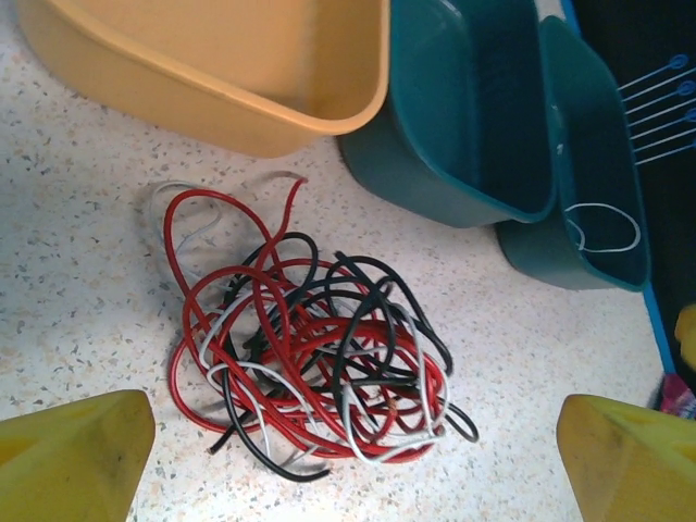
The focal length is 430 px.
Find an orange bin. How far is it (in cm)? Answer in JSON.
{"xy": [250, 76], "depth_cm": 24.2}
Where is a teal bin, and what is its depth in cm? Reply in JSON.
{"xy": [455, 151], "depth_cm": 34.7}
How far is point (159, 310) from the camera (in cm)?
19.0
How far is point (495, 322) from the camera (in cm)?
33.9
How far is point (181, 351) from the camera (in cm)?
18.7
